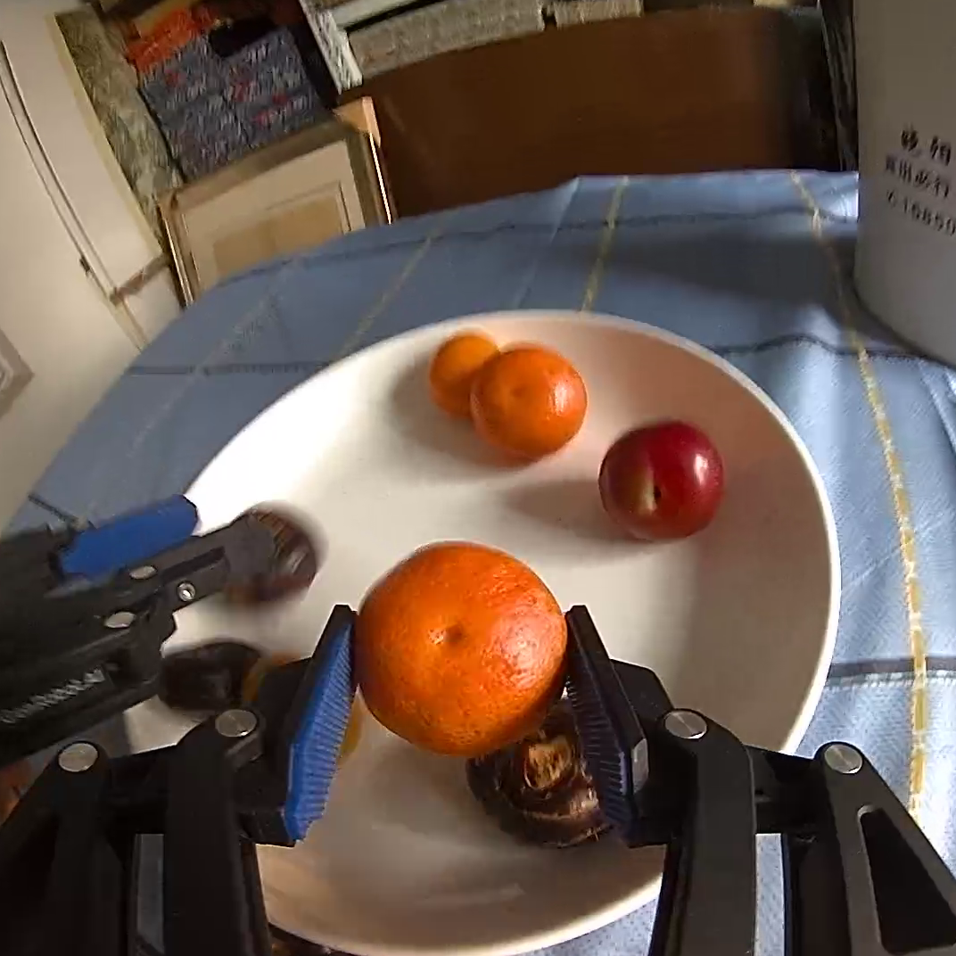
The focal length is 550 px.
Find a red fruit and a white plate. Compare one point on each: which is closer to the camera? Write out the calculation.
Red fruit: pixel (663, 479), depth ~ 15.8 cm
White plate: pixel (405, 869), depth ~ 12.5 cm
Depths: 12.5 < 15.8
Closer: white plate
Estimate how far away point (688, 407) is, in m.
0.198
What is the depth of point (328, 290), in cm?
44.0
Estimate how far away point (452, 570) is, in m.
0.113
